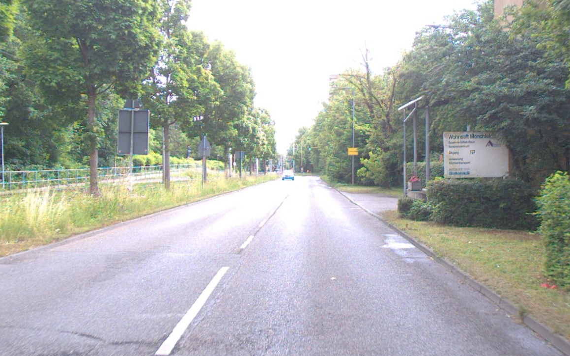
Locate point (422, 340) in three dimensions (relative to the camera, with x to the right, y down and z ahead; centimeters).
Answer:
(126, 143, 728)

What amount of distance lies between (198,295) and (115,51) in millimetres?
15926

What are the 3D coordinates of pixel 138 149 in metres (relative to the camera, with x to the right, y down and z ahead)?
(-5.46, -1.04, 29.96)

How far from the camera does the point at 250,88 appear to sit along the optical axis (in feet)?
158

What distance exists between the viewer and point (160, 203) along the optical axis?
97.7ft

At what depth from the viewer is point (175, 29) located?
3774 cm

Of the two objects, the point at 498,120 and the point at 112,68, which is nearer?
the point at 498,120

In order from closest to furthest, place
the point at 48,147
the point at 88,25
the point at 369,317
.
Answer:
the point at 369,317 → the point at 88,25 → the point at 48,147

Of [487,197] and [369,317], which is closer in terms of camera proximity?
[369,317]

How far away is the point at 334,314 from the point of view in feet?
28.2

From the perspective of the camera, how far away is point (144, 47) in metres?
25.2

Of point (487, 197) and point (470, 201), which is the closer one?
point (470, 201)

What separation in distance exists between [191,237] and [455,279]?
26.7 feet

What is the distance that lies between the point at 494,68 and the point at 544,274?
11.3 metres

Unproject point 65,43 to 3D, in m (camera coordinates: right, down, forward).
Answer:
(-6.63, -3.87, 24.28)

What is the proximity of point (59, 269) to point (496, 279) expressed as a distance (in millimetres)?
6497

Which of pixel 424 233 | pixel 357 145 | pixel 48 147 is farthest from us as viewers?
pixel 357 145

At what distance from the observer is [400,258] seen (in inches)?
559

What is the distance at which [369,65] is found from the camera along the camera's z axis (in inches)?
2152

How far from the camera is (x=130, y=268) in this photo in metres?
12.5

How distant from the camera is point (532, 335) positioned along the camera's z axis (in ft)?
24.7

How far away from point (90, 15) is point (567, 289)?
703 inches

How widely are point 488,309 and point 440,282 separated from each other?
7.23 ft
